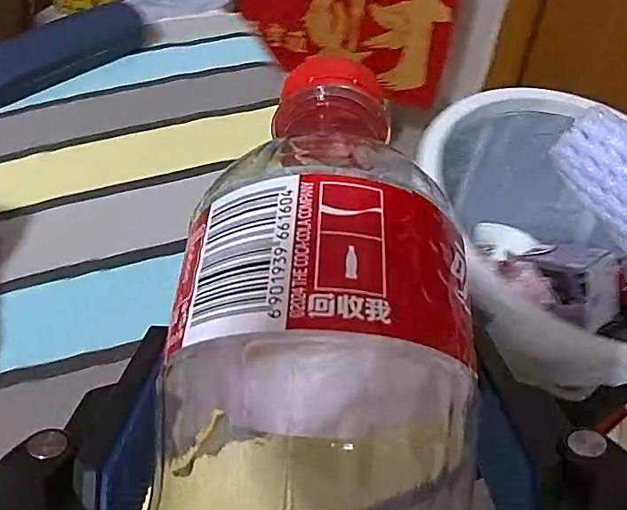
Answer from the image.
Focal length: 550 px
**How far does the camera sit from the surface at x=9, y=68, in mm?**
316 millimeters

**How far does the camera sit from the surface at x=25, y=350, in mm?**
213 millimeters

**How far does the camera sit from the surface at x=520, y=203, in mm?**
420 millimeters

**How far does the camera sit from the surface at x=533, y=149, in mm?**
394 millimeters

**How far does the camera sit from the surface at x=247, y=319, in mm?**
88 millimeters

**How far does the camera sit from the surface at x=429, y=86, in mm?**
906 millimeters

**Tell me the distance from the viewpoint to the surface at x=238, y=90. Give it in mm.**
350 millimeters

